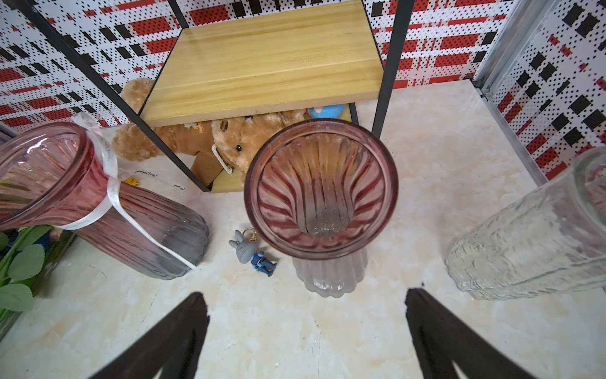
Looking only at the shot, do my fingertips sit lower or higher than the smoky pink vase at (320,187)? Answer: lower
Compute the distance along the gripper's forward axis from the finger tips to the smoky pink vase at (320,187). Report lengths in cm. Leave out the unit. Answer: 11
